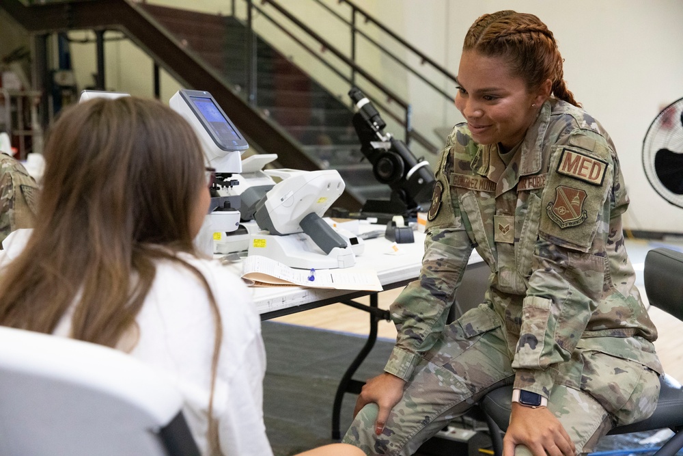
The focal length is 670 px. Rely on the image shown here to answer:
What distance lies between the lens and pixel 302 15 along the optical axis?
610 centimetres

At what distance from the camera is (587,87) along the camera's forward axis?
5812 millimetres

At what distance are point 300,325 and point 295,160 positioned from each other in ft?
6.12

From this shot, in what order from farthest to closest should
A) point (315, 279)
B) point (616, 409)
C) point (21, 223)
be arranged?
point (21, 223) → point (315, 279) → point (616, 409)

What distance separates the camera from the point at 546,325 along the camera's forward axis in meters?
1.30

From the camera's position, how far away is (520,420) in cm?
125

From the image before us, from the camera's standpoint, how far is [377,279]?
158cm

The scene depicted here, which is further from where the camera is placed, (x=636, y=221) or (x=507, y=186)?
(x=636, y=221)

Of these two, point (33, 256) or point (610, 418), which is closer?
point (33, 256)

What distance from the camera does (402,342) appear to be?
1.50 metres

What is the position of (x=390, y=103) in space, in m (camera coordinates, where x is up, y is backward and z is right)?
(0.99, -5.36, 0.39)

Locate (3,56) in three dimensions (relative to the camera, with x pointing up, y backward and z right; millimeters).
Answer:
(1975, -7766, -3899)

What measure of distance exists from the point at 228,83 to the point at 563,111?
434cm

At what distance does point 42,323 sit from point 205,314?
182mm

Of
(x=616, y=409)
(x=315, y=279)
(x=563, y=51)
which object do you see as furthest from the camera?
(x=563, y=51)

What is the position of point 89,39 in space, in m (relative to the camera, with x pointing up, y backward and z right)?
(2.01, -7.19, -2.69)

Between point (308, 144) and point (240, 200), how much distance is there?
3.75 metres

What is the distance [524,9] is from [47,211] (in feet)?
18.9

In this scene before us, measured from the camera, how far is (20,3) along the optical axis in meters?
6.71

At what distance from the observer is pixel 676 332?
3.61 m

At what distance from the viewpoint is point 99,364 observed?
1.97ft

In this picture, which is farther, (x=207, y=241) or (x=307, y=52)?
(x=307, y=52)

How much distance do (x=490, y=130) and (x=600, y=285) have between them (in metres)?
0.39
